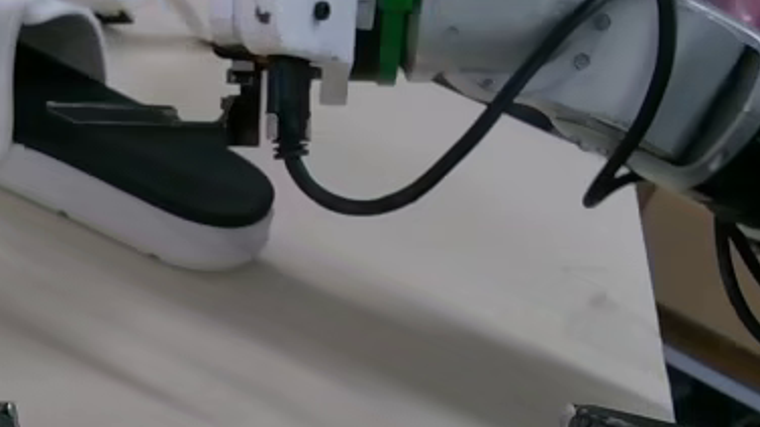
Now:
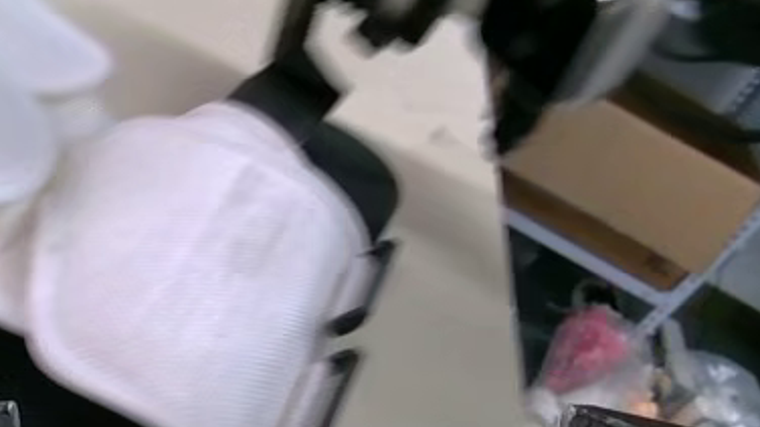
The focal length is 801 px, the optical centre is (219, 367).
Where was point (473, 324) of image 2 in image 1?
out of view
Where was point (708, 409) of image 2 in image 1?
out of view
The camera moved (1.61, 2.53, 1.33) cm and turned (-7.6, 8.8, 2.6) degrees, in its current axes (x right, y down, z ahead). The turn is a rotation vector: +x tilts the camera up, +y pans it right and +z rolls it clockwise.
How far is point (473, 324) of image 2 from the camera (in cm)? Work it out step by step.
Match in image 1: out of view, so can't triangulate
Depth by eye ~ 35.1 cm
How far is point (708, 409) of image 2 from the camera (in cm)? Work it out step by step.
Match in image 1: out of view, so can't triangulate
Depth by eye ~ 144.1 cm
